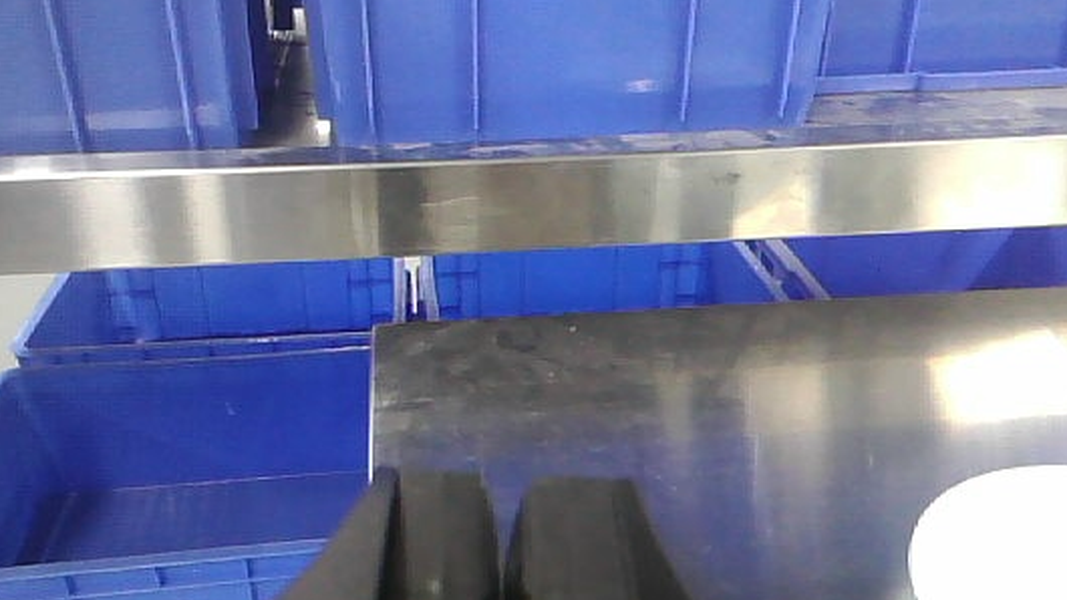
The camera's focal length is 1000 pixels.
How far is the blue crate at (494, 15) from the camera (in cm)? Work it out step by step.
Physical size ~ 31.7 cm
Edges: (309, 15), (824, 15)
Size in the image = 824 - 309 = 515 px
Depth = focal length * physical size / size in the image = 1000 * 31.7 / 515 = 61.6 cm
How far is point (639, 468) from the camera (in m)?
0.49
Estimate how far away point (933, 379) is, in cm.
55.2
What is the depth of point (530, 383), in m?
0.56
